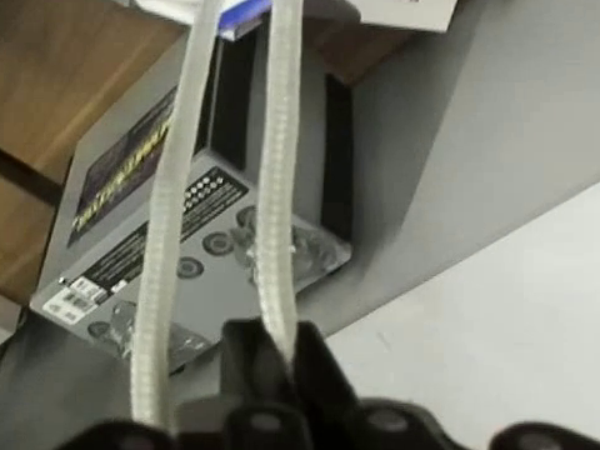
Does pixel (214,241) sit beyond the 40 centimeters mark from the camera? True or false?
True

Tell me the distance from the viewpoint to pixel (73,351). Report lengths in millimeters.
Approx. 1045 millimeters

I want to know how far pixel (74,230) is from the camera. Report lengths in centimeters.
Approx. 74.3 centimeters

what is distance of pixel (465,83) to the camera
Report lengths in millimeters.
Approx. 734 millimeters

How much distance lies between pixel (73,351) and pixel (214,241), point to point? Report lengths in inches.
Approx. 17.6 inches

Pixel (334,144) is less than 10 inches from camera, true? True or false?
False

